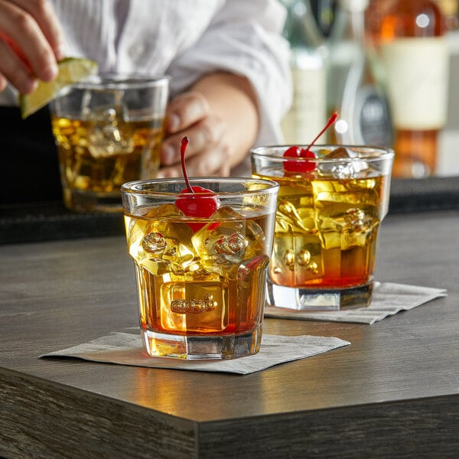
1. Give me the depth of the white cocktail napkin at x=242, y=366. Use a full sentence.
In this image, the depth of the white cocktail napkin at x=242, y=366 is roughly 773 mm.
2. Is the camera more than 600 mm away from the maraschino cherry at x=195, y=196? Yes or no?
yes
3. Distance from the surface at x=13, y=68 to the maraschino cherry at x=195, y=196? Use a full sentence.
distance from the maraschino cherry at x=195, y=196 to the surface at x=13, y=68 is roughly 418 mm
4. In this picture, how far from the camera is the whiskey glass with ice at x=201, y=264? Use a full sentence.
The camera's distance to the whiskey glass with ice at x=201, y=264 comes out to 792 mm.
